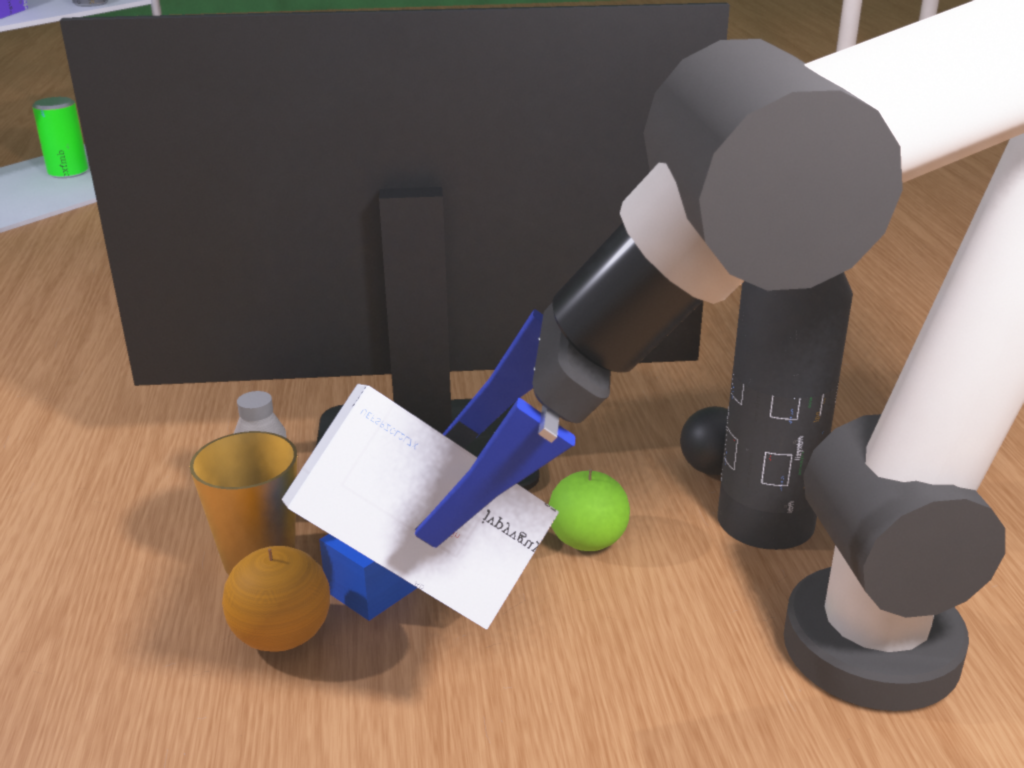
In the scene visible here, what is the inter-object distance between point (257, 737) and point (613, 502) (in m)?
0.344

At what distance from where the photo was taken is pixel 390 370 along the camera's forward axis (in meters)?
1.052

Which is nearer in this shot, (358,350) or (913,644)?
(913,644)

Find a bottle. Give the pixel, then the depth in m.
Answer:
(780,408), 0.891 m

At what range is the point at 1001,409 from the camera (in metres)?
0.704

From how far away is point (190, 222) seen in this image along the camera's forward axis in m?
0.963

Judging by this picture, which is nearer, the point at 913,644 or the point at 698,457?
the point at 913,644

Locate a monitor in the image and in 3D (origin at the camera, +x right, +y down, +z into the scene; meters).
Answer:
(365, 182), at (-0.129, -0.177, 0.957)

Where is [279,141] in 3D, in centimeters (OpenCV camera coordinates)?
(-19.9, -20.8, 93.4)

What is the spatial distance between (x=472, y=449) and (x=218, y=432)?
0.272 m

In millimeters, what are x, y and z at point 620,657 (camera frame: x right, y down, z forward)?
(84, 213, 846)

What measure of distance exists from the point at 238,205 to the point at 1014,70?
0.639 m

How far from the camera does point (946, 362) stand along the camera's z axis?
0.704 m

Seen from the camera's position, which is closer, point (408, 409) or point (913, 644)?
point (913, 644)

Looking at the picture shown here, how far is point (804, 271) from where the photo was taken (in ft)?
1.786

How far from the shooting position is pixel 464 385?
1220mm

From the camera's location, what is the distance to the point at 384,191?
95.4 cm

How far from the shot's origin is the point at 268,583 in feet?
2.679

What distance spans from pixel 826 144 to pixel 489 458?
0.254m
